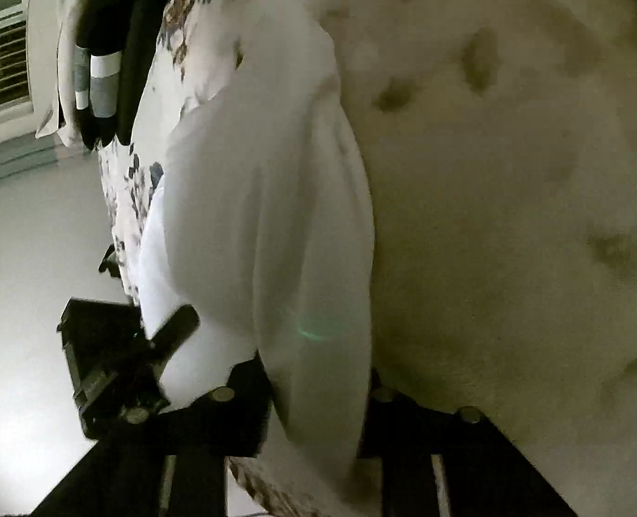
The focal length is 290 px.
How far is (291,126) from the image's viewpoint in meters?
0.11

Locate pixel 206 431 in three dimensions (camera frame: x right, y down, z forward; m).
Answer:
(-0.029, 0.047, 0.065)

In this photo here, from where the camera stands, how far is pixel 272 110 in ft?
0.38

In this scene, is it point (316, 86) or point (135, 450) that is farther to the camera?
point (316, 86)

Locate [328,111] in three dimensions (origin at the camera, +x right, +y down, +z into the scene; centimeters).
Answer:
(0.5, -5.7, 10.4)

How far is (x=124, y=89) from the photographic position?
0.32 meters

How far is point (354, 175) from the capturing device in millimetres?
103

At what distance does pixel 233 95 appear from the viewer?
134mm

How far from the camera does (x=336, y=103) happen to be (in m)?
0.10

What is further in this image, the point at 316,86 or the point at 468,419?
the point at 316,86

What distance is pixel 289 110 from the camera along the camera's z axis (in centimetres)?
11.0

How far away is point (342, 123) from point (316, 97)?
0.02 metres

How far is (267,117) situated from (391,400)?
12.1 cm

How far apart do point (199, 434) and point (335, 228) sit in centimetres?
8.1

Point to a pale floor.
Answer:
(8, 276)

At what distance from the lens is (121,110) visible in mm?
352

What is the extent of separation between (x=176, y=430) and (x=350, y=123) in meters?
0.12
